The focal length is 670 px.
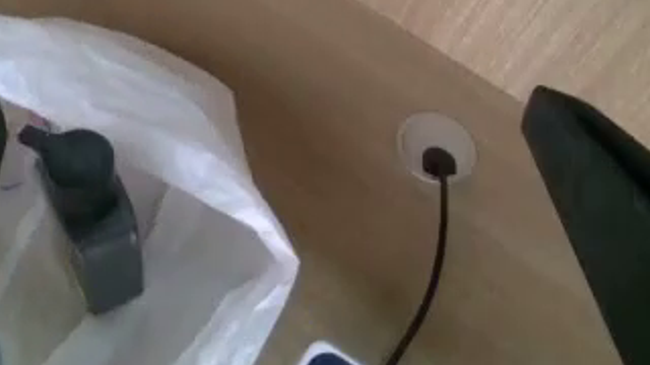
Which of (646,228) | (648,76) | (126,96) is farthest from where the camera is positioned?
(648,76)

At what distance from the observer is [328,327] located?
16.47 inches

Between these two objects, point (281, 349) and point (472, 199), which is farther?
point (472, 199)

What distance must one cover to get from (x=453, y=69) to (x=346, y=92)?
0.302ft

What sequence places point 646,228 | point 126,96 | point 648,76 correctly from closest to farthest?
1. point 646,228
2. point 126,96
3. point 648,76

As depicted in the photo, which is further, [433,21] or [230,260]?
[433,21]

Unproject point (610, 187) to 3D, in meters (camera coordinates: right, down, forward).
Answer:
(0.040, 0.001, 0.104)

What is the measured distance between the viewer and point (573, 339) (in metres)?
0.459

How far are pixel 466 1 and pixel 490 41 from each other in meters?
0.036

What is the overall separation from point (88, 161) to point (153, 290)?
130 mm

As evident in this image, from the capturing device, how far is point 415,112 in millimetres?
515

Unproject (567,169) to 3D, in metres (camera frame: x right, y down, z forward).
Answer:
(0.039, -0.002, 0.118)

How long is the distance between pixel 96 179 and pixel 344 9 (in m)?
0.322

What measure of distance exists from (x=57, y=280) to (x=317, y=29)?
0.920 feet

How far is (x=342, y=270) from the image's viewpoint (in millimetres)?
440

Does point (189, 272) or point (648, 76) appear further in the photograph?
point (648, 76)

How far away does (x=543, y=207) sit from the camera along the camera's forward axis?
19.75 inches

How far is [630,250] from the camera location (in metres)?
0.100

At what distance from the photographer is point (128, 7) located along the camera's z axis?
495 millimetres

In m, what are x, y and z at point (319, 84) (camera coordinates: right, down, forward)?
(-0.006, -0.075, 0.506)

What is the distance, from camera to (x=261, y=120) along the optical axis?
1.572 feet

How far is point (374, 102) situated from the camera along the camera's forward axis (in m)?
0.510

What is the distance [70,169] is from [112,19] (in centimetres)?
24.4
